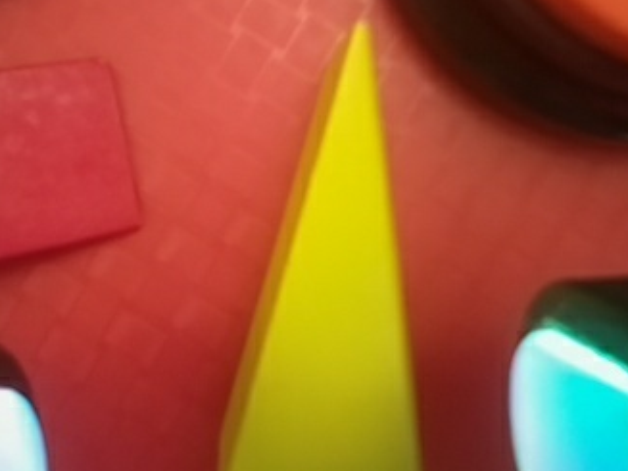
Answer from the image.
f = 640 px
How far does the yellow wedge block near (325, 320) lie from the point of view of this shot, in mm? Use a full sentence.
The range from the camera to the yellow wedge block near (325, 320) is 77 millimetres.
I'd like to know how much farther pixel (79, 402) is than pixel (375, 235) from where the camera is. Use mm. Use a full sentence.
Pixel (79, 402) sits deeper in the scene than pixel (375, 235), by 29 millimetres.
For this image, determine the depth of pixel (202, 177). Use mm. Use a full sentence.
From where the picture was taken, pixel (202, 177) is about 104 millimetres away.
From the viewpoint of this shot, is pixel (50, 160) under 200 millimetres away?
yes
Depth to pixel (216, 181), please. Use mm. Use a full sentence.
The camera is separated from pixel (216, 181) by 104 millimetres.
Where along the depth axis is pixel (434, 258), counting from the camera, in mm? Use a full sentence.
Looking through the camera, pixel (434, 258) is about 108 millimetres away.
